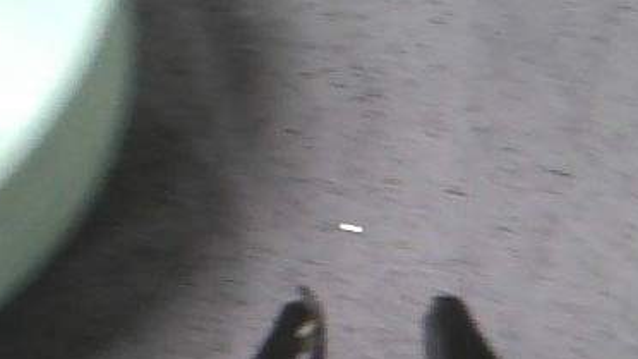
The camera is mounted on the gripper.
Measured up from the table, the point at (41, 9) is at 3.2 centimetres.
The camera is 24.4 centimetres above the table.
